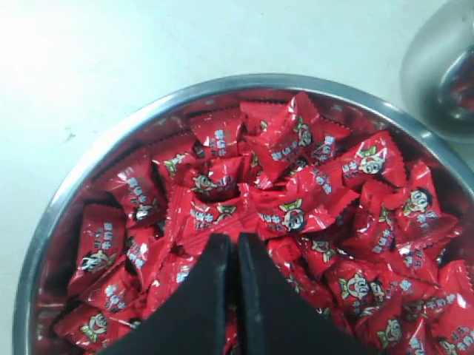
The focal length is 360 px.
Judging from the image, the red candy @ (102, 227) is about 4 centimetres long.
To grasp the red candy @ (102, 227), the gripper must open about 2 centimetres.
